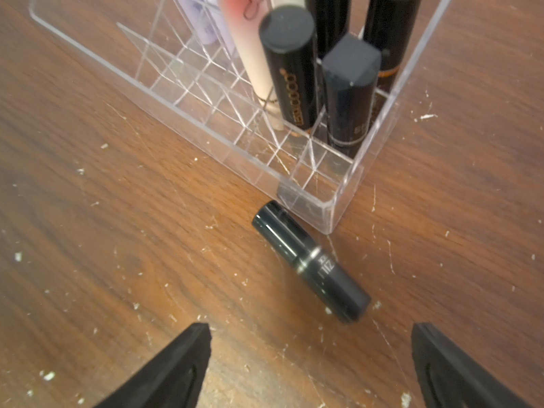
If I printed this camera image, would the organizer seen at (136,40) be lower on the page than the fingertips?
No.
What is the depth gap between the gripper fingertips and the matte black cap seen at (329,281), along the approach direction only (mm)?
Roughly 32 millimeters.
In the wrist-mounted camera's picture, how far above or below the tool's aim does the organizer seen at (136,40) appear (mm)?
Up by 120 millimeters.
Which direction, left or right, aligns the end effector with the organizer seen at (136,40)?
Left.
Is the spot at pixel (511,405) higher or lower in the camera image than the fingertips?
Lower.
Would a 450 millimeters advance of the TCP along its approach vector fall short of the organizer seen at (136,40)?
No.
